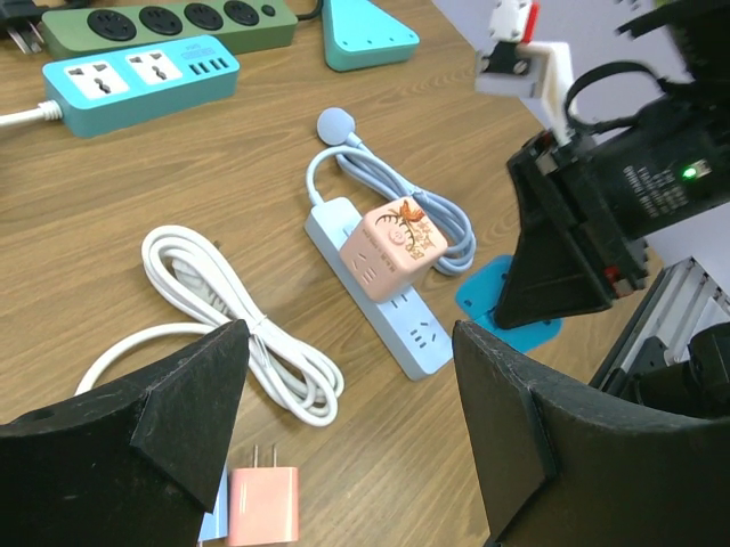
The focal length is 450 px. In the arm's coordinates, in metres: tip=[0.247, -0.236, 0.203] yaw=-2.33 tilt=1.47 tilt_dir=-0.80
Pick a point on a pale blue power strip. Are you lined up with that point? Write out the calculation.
Pale blue power strip: pixel (107, 91)
Where the gripper would land if it went straight down: (241, 447)
Error right in the picture ≈ -0.151 m
Error up in the picture ≈ 0.246 m
Picture right, in the arm's axes = (cos(yaw), sin(yaw)) = (cos(-2.33), sin(-2.33)) = (-0.688, -0.725)
Picture up, in the arm's axes = (-sin(yaw), cos(yaw)) = (0.725, -0.688)
Move = error right · picture right + error up · picture up = -0.151 · (-0.688, -0.725) + 0.246 · (0.725, -0.688) = (0.282, -0.060) m
New position = tip + move = (0.247, -0.236) + (0.282, -0.060) = (0.529, -0.296) m
Distance to move = √(0.282² + (-0.060)²) = 0.288 m
Lined up (within 0.02 m)? 0.288 ≥ 0.02, so no
